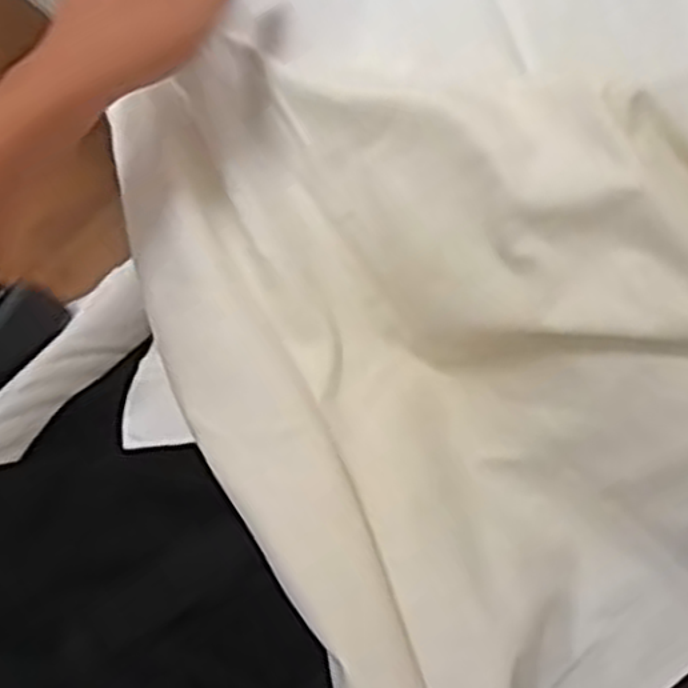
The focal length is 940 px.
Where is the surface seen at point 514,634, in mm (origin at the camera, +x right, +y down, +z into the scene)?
(97, 164, 526)

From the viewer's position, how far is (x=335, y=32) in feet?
1.921

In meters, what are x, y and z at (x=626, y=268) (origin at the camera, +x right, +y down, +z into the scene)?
(0.159, -0.042, 0.515)

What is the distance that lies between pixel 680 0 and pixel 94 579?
0.491 m

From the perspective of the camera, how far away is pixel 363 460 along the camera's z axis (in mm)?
574

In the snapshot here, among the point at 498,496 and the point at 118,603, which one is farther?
the point at 498,496

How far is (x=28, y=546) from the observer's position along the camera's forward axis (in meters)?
0.521

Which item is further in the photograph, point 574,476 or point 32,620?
point 574,476

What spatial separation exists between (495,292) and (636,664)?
0.243 meters

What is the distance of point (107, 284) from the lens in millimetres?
724

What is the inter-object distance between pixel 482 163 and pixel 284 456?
0.667 ft

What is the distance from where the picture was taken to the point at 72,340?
2.266ft

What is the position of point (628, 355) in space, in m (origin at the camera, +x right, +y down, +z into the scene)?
(0.168, 0.007, 0.539)

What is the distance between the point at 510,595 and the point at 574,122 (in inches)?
10.76

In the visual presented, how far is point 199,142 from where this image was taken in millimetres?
607

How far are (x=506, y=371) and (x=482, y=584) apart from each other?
13.0 centimetres

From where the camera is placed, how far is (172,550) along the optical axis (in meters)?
0.539

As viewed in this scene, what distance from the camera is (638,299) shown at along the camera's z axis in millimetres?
516

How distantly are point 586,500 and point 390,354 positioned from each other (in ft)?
0.518

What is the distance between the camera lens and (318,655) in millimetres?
514
